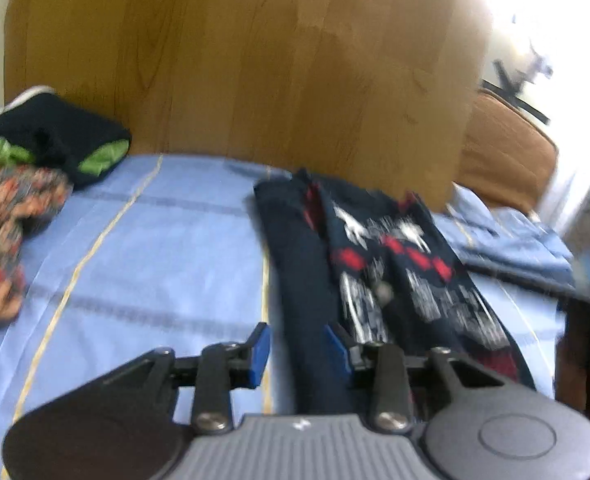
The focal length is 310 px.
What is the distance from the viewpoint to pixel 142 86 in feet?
1.15

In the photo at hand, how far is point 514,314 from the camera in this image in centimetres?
30.8

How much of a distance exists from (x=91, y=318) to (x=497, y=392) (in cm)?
22.8

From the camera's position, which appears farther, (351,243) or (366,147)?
(366,147)

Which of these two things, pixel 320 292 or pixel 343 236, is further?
pixel 343 236

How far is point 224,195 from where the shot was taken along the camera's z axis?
1.152ft

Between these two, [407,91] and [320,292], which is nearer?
[320,292]

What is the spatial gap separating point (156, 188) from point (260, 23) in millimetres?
256

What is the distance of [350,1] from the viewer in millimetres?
331

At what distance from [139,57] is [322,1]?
258mm

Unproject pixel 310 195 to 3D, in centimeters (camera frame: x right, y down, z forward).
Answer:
(1.9, -5.3, 36.3)

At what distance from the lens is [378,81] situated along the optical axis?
1.325ft

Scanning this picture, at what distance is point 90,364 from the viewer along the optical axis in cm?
15.0

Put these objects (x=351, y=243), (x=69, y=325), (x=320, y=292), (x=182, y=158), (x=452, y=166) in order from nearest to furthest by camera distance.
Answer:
(x=69, y=325), (x=320, y=292), (x=351, y=243), (x=182, y=158), (x=452, y=166)

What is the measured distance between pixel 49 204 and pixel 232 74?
0.28 metres

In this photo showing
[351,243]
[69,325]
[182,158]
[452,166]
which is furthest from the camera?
[452,166]

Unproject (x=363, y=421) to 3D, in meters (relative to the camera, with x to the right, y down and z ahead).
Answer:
(0.015, 0.040, 0.059)

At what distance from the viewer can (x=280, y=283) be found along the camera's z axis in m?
0.25

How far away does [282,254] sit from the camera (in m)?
0.27

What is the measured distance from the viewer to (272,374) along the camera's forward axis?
18.7cm

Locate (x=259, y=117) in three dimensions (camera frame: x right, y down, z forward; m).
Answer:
(-0.051, -0.174, 0.411)

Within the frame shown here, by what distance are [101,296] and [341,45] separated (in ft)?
1.36

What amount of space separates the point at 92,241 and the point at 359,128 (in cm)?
38.7
